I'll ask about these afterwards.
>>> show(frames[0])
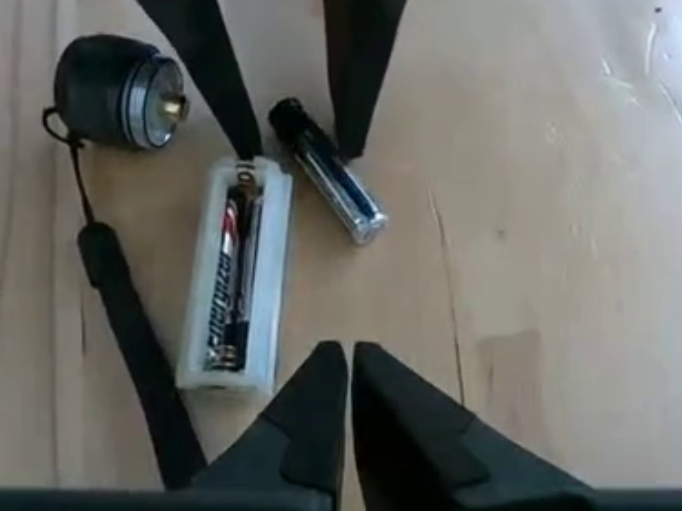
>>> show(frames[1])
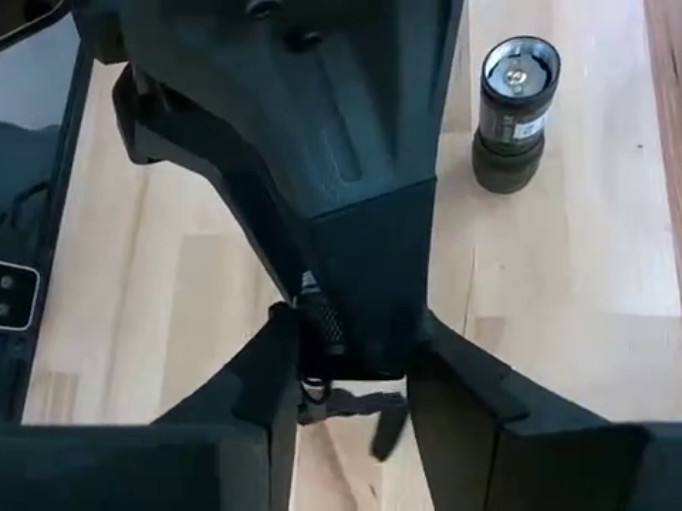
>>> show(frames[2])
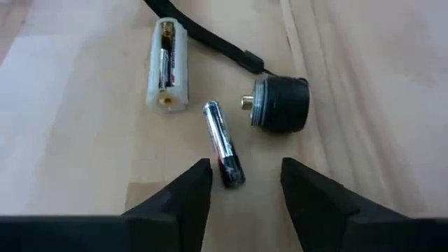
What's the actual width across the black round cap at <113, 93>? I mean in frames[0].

3.2 cm

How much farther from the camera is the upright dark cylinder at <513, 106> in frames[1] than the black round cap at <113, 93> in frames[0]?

3.5 cm

